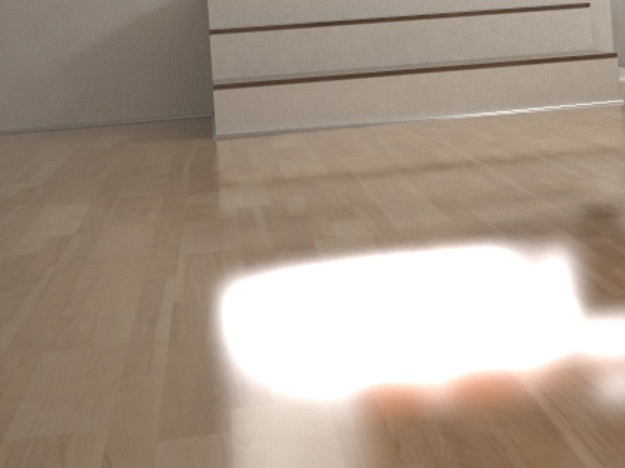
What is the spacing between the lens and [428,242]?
2.04 m

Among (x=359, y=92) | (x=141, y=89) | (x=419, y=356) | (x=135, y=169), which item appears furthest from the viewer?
(x=141, y=89)

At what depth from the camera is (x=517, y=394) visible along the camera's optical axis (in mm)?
1280

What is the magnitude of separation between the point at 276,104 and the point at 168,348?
225 centimetres

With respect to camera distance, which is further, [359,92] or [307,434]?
[359,92]

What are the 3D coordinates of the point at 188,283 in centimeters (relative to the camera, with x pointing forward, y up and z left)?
(190, -6, 17)

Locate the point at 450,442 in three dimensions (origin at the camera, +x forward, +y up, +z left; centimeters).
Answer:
(118, -18, -12)

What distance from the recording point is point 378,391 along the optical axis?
1.33m

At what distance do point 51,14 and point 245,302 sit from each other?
2877 millimetres

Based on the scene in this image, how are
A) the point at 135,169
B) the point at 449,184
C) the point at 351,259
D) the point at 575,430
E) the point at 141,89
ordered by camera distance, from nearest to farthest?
the point at 575,430, the point at 351,259, the point at 449,184, the point at 135,169, the point at 141,89

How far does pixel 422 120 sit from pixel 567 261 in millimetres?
2000

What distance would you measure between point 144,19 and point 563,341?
3218 mm

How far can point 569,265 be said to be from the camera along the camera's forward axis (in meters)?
1.79

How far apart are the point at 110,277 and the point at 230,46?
207 cm

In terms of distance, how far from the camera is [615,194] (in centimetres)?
229

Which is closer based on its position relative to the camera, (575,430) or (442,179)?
(575,430)

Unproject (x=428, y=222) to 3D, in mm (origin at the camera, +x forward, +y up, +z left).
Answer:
(2190, 17, -193)

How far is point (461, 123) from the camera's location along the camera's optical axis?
11.9ft

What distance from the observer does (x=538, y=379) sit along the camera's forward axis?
1318 millimetres

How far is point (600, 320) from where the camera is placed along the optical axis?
150cm

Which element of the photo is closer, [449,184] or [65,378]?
[65,378]

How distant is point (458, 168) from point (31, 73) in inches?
82.7

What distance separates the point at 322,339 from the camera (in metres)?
1.54
